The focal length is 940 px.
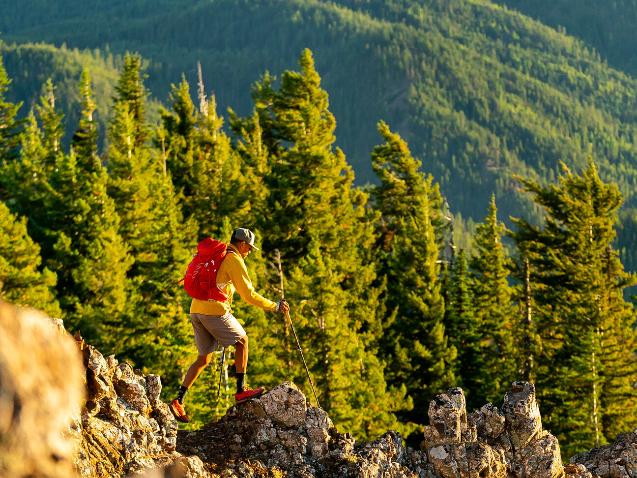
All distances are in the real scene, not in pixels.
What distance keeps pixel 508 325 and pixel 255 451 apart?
33510 mm

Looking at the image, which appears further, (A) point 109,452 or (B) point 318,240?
(B) point 318,240

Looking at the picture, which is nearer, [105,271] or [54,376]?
[54,376]

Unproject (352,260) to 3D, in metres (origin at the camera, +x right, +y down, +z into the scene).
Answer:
(1.71, 1.10, 47.02)

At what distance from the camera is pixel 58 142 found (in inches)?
2419

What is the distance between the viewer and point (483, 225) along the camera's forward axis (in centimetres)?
5179

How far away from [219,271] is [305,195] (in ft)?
110

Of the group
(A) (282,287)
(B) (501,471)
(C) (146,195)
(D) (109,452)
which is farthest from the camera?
(C) (146,195)

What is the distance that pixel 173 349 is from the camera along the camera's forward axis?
35446 mm

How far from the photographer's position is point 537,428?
71.9ft

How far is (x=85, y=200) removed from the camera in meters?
43.8

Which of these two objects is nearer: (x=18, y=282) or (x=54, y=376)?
(x=54, y=376)

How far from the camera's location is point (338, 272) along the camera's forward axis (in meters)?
45.3

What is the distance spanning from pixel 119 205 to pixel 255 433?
99.8ft

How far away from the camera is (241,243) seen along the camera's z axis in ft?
49.6

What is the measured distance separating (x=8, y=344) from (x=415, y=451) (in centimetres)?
1606

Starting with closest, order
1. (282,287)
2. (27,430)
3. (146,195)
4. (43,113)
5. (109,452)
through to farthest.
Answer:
(27,430) < (109,452) < (282,287) < (146,195) < (43,113)

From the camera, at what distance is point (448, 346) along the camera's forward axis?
158ft

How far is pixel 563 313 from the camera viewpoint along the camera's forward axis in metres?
45.2

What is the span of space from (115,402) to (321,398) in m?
22.1

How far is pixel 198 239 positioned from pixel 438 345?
13808 mm

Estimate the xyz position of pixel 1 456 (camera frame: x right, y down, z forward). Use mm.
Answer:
(-1621, 1124, 5016)

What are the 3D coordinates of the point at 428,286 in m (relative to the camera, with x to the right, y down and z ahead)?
(5.89, 2.53, 49.68)
